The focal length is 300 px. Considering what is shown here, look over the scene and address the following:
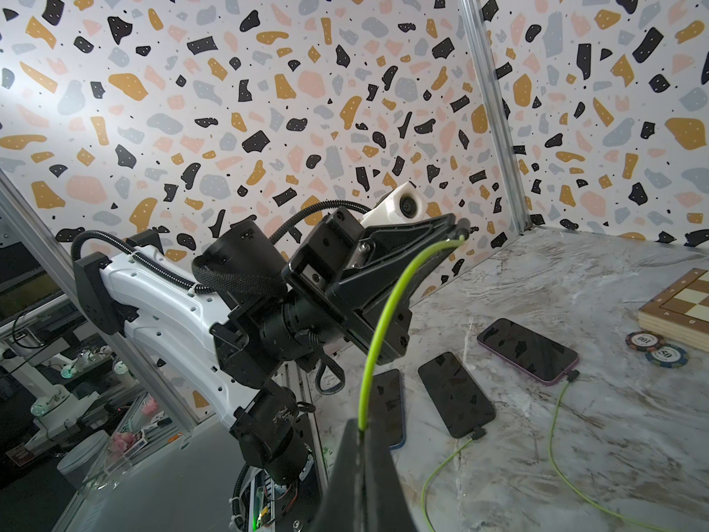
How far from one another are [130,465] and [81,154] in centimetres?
63.9

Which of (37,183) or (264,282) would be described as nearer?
(264,282)

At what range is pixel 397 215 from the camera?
0.259m

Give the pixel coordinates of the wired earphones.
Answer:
[387, 322]

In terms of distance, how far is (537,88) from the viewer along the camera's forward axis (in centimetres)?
65.7

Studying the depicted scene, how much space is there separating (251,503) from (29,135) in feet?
2.350

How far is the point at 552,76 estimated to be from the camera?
2.025 feet

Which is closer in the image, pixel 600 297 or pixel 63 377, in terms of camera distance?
pixel 600 297

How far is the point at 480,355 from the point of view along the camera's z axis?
0.515 meters

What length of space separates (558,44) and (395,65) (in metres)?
0.336

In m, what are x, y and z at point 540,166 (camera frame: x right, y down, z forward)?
(0.473, -0.236, 0.739)

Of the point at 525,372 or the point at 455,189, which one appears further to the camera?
the point at 455,189

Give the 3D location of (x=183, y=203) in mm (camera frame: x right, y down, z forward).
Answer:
(-369, -126, 657)

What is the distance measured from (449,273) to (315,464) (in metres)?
0.575

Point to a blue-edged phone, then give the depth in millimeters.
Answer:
[389, 404], 501 millimeters

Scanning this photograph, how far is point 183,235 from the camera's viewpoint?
66.9 cm

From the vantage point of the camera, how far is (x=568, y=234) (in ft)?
2.300

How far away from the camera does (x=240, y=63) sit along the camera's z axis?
2.083 feet

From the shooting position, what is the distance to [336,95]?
69.1cm
